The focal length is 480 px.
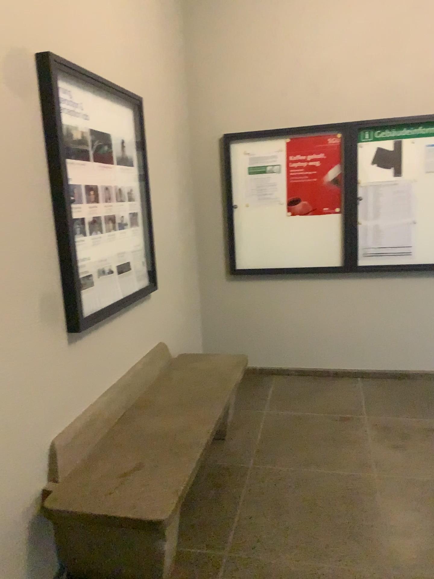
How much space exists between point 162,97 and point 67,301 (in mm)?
1787

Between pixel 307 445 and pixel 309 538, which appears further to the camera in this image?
pixel 307 445

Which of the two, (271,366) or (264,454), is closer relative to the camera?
(264,454)

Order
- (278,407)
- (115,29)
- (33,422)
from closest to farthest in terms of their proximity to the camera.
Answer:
(33,422)
(115,29)
(278,407)

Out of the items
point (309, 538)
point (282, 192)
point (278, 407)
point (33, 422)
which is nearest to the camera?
point (33, 422)

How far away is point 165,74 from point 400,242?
2.11 meters

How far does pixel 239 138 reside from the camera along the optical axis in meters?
3.80

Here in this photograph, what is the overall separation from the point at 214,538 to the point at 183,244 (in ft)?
7.02

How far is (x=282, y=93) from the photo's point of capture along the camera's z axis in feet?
12.0

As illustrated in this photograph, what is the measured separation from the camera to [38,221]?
6.01 ft

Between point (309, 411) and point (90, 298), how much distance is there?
1851mm

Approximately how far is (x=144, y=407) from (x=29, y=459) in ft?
2.62

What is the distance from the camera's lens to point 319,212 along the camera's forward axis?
12.3 feet

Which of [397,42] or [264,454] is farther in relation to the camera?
[397,42]

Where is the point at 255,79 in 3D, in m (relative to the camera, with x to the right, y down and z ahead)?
(0.30, -1.57, 3.69)

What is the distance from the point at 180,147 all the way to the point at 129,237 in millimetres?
1291

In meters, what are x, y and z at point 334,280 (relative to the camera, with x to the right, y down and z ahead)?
(0.95, -0.02, 3.84)

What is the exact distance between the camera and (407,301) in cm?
372

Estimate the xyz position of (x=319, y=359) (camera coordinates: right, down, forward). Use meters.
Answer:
(0.85, 0.64, 3.98)

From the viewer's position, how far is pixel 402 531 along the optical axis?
213 cm

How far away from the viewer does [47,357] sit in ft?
6.15

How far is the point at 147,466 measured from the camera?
1.93 metres

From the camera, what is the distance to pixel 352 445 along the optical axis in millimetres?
2855
